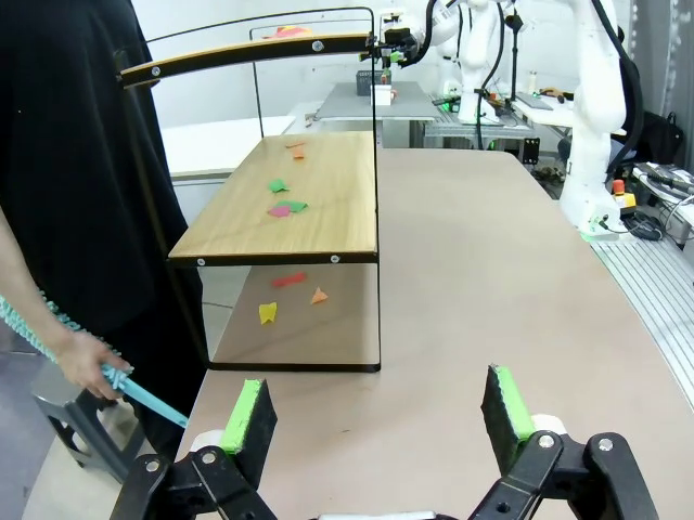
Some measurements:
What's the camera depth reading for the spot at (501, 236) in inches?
26.3 inches
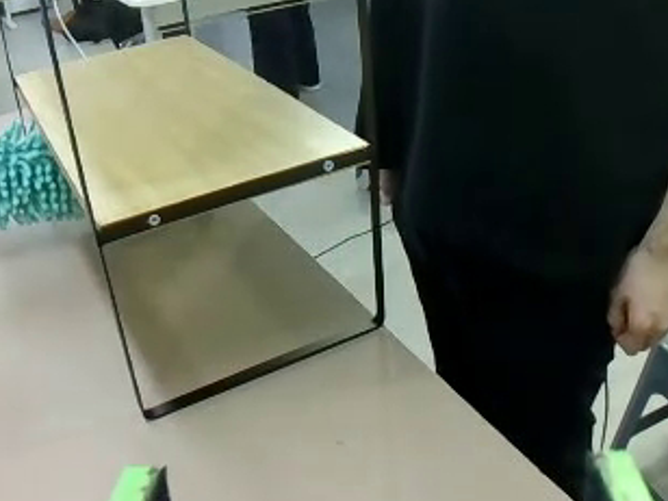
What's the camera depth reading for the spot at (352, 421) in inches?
21.5 inches
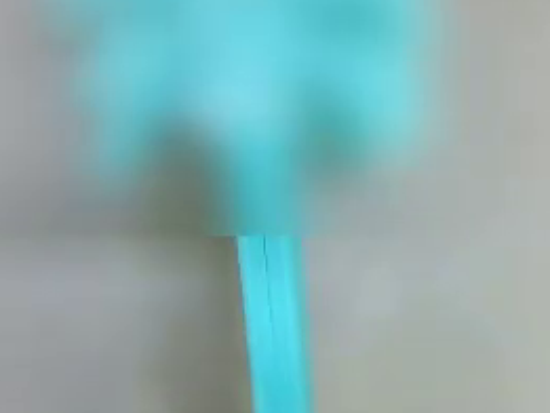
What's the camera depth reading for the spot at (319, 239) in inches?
7.4 inches
